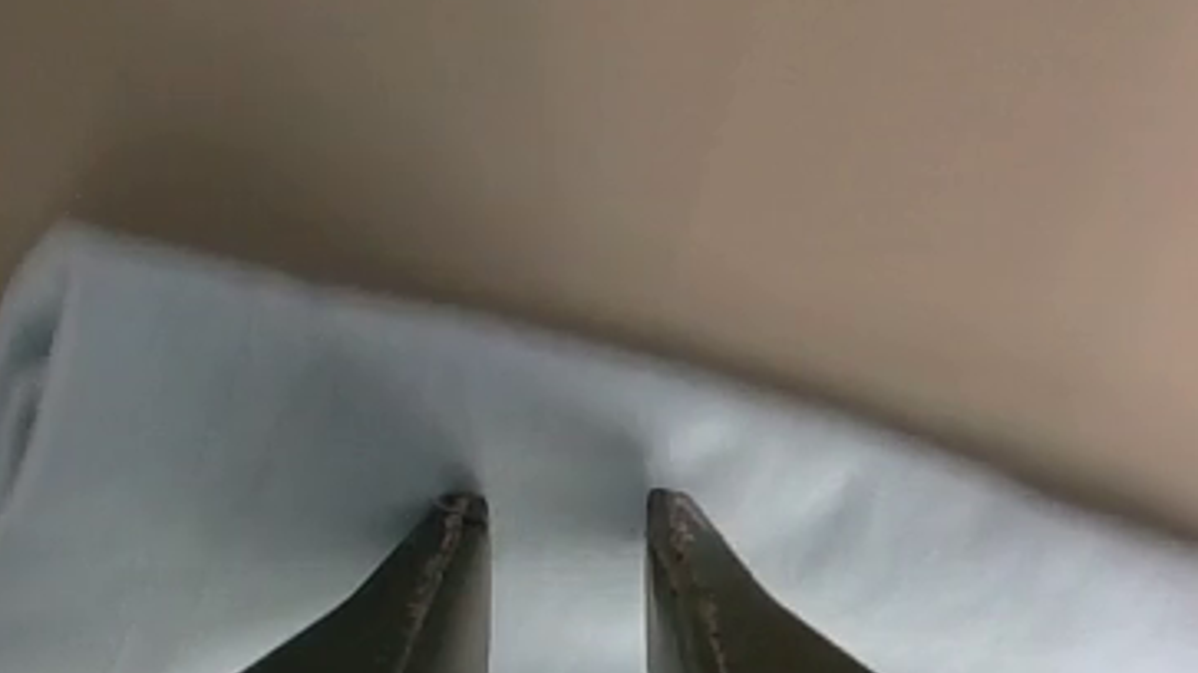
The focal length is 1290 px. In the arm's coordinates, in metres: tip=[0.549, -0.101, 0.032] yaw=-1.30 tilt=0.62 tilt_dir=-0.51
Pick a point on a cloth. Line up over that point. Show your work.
Cloth: at (196, 440)
Where the gripper would land: (540, 499)
Gap right in the picture: about -0.039 m
Gap up in the picture: about 0.017 m
Picture right, in the arm's axes = (cos(yaw), sin(yaw)) = (cos(-1.30), sin(-1.30)) = (0.267, -0.964)
Picture up, in the arm's axes = (-sin(yaw), cos(yaw)) = (0.964, 0.267)
Move = gap right * picture right + gap up * picture up = -0.039 * (0.267, -0.964) + 0.017 * (0.964, 0.267) = (0.006, 0.042) m
Goal = tip + move = (0.549, -0.101) + (0.006, 0.042) = (0.555, -0.059) m
Length of the move = sqrt(0.006^2 + 0.042^2) = 0.042 m
Already lined up (within 0.02 m)? 0.042 >= 0.02, so no
